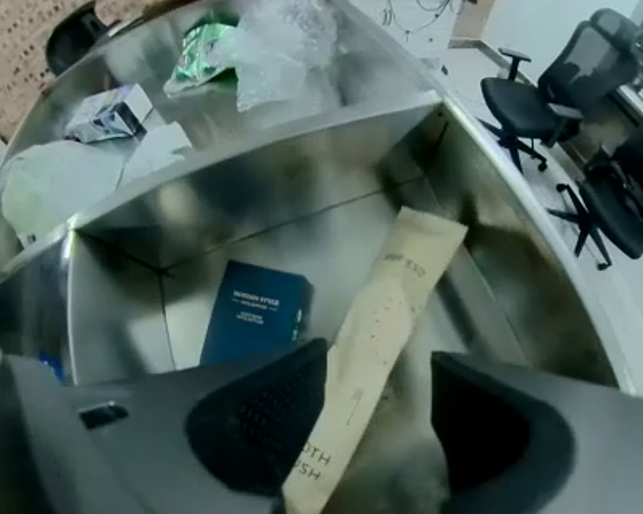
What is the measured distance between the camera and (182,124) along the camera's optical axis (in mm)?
238

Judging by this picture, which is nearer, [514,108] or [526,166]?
[514,108]

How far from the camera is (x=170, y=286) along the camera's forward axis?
0.17m

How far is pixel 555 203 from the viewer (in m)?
1.10

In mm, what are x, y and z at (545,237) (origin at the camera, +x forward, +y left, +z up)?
(75, -94, 6)

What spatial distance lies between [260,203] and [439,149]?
0.12 meters

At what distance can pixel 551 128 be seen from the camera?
0.80 metres

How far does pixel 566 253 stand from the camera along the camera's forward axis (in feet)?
0.23

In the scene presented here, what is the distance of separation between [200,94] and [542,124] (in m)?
1.49

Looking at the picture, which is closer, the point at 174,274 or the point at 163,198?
the point at 163,198

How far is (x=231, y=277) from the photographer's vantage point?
0.501 feet

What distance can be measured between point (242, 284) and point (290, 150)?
83mm

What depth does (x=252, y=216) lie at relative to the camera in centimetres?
15.9

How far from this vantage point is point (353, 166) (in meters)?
0.14

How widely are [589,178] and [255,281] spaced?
150.2cm

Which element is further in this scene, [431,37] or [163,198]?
[431,37]

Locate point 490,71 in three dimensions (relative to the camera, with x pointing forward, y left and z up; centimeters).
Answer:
(160.6, -161.1, 185.4)

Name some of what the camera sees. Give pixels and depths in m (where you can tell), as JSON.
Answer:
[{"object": "small dark blue booklet", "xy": [255, 313], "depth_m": 0.144}, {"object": "long tan box", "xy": [368, 350]}]
